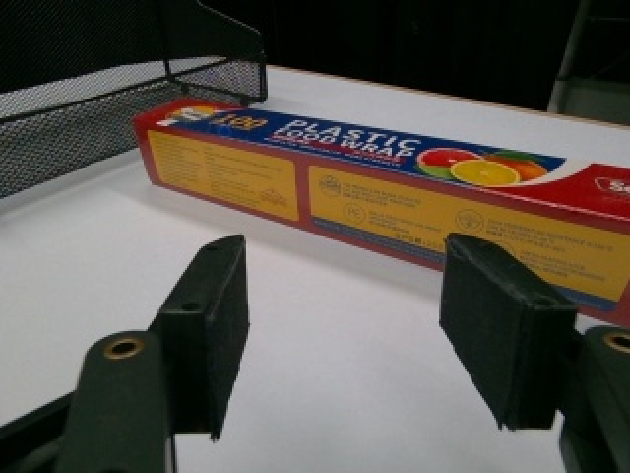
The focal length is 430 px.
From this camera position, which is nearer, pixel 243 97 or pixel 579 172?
pixel 579 172

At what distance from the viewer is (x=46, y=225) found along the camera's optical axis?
28.4 centimetres

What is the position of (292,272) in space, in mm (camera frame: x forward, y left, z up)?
(242, 13, -21)

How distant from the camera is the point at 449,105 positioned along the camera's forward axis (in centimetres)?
45.4

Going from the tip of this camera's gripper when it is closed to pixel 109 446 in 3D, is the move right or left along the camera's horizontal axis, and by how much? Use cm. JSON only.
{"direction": "left", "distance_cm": 3.1}

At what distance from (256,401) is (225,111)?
21.0 cm

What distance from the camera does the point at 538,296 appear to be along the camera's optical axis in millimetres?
73

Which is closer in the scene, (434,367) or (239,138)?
(434,367)

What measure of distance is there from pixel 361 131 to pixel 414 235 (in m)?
0.077

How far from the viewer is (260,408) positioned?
172 mm

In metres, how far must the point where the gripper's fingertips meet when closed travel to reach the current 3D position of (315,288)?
0.121

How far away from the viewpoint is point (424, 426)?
0.165 m

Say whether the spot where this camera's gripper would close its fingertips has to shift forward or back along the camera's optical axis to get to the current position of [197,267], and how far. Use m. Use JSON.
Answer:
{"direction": "back", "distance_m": 0.027}

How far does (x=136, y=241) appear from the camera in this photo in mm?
269

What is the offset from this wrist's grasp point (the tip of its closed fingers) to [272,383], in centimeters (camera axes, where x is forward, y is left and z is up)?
(7.0, 2.5, -5.6)

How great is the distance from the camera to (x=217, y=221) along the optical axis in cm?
28.6

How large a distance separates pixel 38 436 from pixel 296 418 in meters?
0.119

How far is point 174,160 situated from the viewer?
0.300 metres

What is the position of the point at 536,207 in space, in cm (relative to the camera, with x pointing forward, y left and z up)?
(19.1, -9.8, 1.3)

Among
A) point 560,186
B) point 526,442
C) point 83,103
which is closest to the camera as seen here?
point 526,442

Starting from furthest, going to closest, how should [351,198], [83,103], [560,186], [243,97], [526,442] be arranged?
[243,97] → [83,103] → [351,198] → [560,186] → [526,442]

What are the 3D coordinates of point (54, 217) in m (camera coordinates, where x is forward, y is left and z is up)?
(0.293, 0.182, 0.013)

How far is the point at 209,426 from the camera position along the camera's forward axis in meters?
0.074

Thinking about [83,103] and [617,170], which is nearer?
[617,170]

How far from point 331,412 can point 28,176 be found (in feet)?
0.914

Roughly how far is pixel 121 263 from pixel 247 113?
0.132 meters

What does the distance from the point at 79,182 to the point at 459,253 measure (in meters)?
0.330
